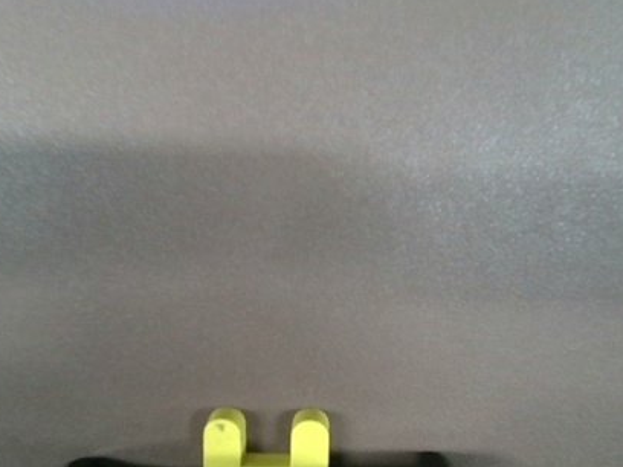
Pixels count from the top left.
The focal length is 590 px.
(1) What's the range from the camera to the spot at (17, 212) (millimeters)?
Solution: 137 mm
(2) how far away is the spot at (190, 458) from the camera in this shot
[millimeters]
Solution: 142 mm
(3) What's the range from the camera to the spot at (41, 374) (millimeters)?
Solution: 140 mm
